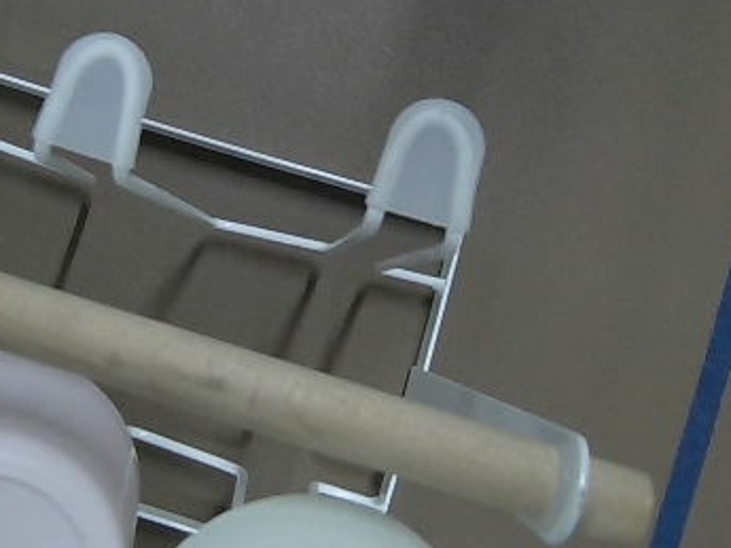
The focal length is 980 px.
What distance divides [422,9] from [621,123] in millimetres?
84

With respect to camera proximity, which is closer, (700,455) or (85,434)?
(85,434)

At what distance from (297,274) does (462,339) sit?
6.3cm

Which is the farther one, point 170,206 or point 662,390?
point 662,390

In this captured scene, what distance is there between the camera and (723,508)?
1.205 feet

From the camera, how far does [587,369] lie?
1.190 feet

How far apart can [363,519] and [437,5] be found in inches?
9.23

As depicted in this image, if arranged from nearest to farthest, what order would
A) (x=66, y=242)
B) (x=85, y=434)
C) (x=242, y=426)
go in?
(x=242, y=426) → (x=85, y=434) → (x=66, y=242)

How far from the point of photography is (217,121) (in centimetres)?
34.7

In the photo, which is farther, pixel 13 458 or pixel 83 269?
pixel 83 269

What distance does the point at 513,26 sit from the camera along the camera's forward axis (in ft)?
1.192

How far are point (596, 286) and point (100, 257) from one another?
17.7cm

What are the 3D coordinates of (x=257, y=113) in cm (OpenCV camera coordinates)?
(-3.9, -5.8, 34.9)

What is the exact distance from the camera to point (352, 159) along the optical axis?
35.4 centimetres

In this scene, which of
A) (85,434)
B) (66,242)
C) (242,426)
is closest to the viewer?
(242,426)

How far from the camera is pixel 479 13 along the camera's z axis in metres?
0.362

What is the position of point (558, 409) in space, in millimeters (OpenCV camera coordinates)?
(67, 47, 361)

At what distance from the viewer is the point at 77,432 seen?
202 millimetres

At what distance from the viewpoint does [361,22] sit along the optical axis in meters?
0.356

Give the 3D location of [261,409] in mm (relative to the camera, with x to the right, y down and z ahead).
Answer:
(-18, 24, 174)

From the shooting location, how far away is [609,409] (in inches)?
14.30

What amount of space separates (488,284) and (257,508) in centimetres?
19.6

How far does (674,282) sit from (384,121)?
4.67 inches
